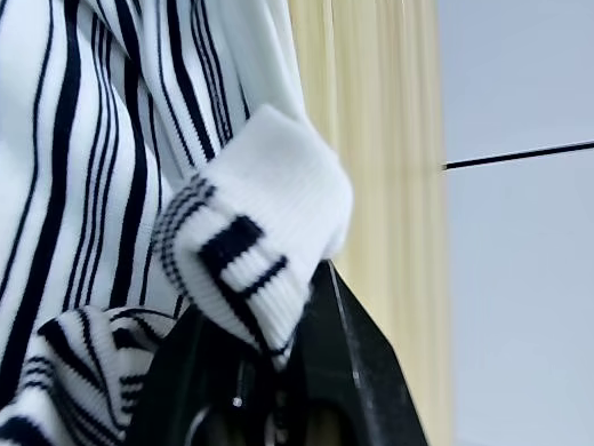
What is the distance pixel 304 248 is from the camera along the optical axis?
62 millimetres

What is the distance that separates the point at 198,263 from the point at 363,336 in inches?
1.20

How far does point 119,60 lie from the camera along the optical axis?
0.370ft

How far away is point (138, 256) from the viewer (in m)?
0.105

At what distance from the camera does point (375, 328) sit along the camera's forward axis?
2.46 inches

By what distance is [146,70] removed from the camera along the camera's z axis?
0.384 feet

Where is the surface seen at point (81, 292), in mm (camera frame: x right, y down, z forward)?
(-57, 18, 90)

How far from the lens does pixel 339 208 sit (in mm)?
67

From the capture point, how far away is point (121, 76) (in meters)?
0.112

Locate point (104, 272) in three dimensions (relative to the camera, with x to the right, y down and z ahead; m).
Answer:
(-0.055, 0.014, 0.096)

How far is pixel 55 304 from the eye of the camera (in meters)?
0.083

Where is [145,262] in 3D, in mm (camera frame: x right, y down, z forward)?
(-47, 12, 106)

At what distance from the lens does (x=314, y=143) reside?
65 millimetres
